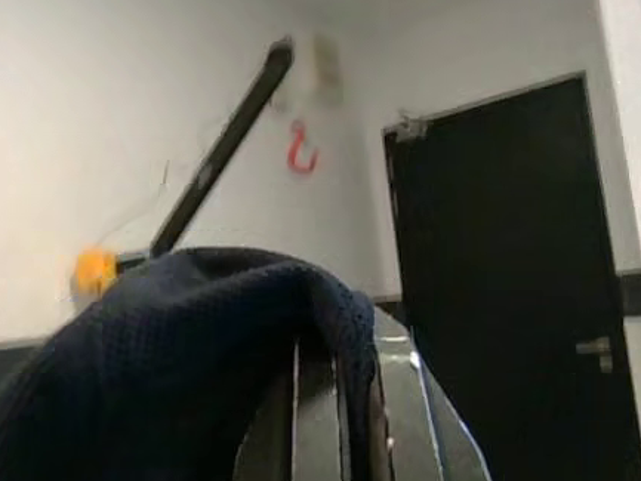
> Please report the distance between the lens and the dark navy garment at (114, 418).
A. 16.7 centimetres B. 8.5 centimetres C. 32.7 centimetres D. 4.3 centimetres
B
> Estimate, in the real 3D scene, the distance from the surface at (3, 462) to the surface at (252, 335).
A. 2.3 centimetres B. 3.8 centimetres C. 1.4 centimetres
B
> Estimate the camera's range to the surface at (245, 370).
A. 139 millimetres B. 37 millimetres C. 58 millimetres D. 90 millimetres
D
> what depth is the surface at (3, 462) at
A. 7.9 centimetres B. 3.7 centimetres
A
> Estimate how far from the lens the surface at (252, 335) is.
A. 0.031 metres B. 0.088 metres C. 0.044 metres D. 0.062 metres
B
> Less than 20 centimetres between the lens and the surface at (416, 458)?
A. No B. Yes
B
